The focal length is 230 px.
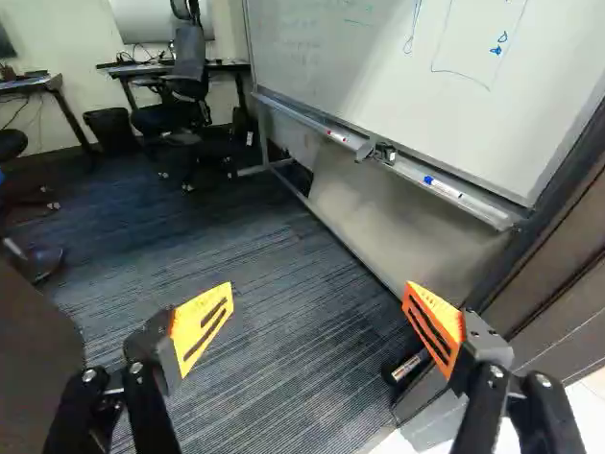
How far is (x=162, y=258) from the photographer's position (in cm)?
136.6

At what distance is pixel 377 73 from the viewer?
2.511 feet

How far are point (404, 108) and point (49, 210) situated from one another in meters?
2.434

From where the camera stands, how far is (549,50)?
0.404 metres

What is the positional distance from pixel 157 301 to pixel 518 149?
4.836ft

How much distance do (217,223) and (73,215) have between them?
106.7 cm

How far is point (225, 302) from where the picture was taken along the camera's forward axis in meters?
0.183

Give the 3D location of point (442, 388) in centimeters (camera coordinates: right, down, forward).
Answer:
(32.8, 38.0, 50.3)

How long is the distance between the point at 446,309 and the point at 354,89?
3.101 feet

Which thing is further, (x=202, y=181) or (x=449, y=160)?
(x=202, y=181)

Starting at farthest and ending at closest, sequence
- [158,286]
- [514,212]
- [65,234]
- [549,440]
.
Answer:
1. [65,234]
2. [158,286]
3. [514,212]
4. [549,440]

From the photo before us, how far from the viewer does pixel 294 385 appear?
854mm

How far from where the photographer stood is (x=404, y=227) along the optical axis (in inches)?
40.30

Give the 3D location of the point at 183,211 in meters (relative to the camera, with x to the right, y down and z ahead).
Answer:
(-0.867, -0.110, 1.719)

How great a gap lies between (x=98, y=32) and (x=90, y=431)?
128.73 inches

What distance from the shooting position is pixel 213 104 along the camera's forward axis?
2.891 m

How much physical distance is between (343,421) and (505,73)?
1.096 metres

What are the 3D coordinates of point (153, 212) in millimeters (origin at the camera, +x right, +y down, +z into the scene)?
(-1084, -102, 1712)

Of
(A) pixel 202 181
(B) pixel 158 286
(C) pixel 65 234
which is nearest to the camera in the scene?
(B) pixel 158 286

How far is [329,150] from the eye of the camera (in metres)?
1.422

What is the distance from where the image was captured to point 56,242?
1.469 metres

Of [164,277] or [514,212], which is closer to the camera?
[514,212]

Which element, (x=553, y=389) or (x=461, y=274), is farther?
(x=461, y=274)
